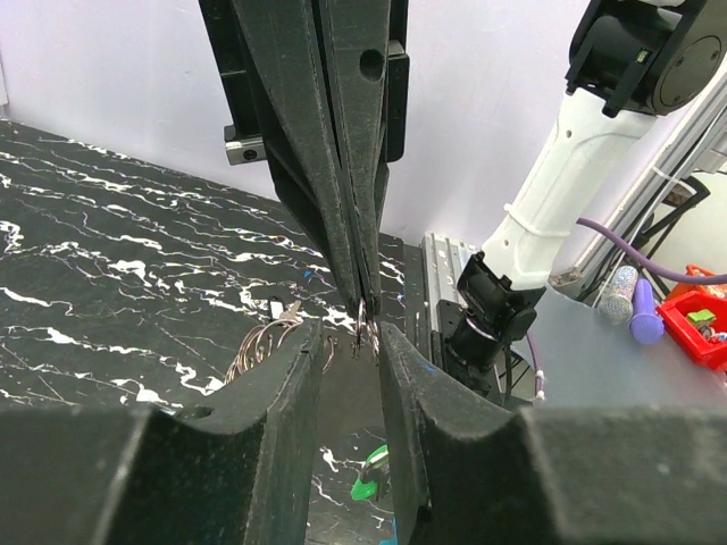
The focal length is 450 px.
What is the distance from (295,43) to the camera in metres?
0.134

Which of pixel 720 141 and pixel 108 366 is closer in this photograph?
pixel 108 366

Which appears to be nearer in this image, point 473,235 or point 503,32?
point 503,32

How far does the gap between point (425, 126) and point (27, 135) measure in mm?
621

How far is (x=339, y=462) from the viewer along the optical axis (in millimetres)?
411

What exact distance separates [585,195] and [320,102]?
353 mm

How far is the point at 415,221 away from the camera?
2.625ft

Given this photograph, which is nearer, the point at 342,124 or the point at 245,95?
the point at 342,124

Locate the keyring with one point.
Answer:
(359, 329)

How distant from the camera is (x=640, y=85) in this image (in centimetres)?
33.5

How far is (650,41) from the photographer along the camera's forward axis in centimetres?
32.7

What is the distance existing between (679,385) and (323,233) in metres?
0.753

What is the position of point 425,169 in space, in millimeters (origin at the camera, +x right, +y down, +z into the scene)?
(117, -177, 740)

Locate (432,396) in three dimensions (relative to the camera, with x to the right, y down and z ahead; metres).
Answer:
(0.014, 0.023, 0.083)

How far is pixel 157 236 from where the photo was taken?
588 mm

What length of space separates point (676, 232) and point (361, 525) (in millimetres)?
2569

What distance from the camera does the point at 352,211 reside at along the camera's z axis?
0.147 metres

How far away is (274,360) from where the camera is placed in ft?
0.341
